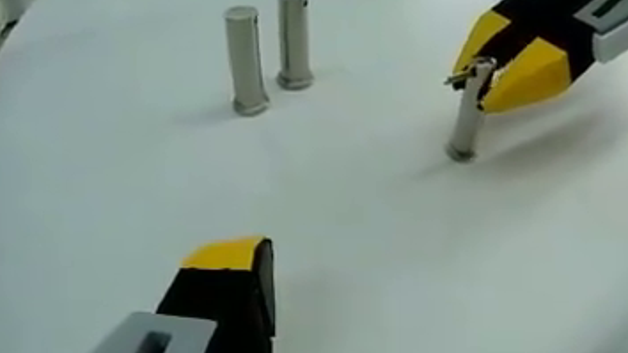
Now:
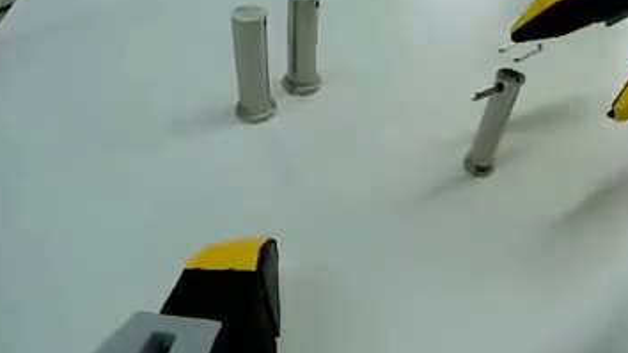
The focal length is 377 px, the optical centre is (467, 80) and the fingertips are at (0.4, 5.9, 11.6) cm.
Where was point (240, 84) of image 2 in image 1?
[235, 80]
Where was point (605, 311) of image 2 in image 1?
[609, 308]
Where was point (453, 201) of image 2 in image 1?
[442, 191]
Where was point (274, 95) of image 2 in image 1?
[268, 90]
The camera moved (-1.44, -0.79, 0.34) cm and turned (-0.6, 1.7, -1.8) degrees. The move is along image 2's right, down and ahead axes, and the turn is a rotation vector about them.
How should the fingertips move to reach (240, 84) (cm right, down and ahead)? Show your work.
Same point in image 1: (235, 80)
Lens distortion: too large to triangulate
Depth by eye ≈ 18.4 cm
Right of the camera ≈ -12.7 cm
Down from the camera ≈ 0.2 cm
From the fingertips = (right, down, depth) - fingertips = (-12.7, 0.2, 18.4) - (0.4, 5.9, 11.6) = (-13.1, -5.7, 6.8) cm
Is that point where the fingertips would close? no
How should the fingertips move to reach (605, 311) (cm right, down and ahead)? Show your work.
Same point in image 1: (609, 308)
Lens distortion: too large to triangulate
Depth by eye ≈ 14.6 cm
Right of the camera ≈ 6.6 cm
Down from the camera ≈ 11.0 cm
From the fingertips = (right, down, depth) - fingertips = (6.6, 11.0, 14.6) - (0.4, 5.9, 11.6) = (6.2, 5.1, 3.0) cm
Is that point where the fingertips would close? no
